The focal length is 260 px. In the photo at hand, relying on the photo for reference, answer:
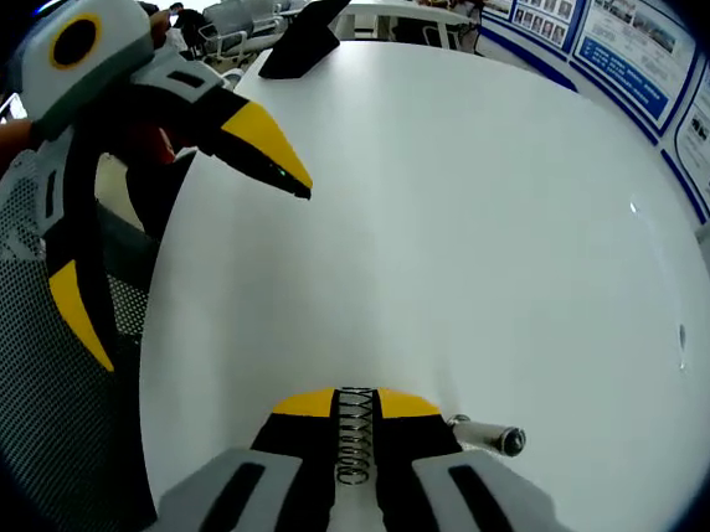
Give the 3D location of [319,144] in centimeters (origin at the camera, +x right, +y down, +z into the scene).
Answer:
(-3.2, -10.9, 21.5)

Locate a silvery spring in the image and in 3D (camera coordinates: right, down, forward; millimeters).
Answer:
(354, 439), at (0, 91, 116)

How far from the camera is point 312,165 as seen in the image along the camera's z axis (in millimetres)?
202

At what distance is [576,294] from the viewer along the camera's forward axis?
0.497 ft

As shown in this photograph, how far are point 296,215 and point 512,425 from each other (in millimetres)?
198

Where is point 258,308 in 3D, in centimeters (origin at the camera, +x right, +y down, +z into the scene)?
(-5.7, 2.5, 14.7)

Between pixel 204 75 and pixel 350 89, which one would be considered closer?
pixel 204 75

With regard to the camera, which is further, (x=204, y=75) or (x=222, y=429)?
(x=222, y=429)

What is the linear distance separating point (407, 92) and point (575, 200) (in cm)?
23.5

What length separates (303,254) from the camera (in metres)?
0.163

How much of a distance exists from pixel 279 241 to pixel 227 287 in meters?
0.046

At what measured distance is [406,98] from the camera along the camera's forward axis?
0.263 m

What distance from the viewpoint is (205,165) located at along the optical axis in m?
0.207

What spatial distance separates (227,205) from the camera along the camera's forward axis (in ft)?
0.600

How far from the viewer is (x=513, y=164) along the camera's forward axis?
0.215 metres

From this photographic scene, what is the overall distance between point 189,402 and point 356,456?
10.1 cm

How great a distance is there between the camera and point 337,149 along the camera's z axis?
211 millimetres
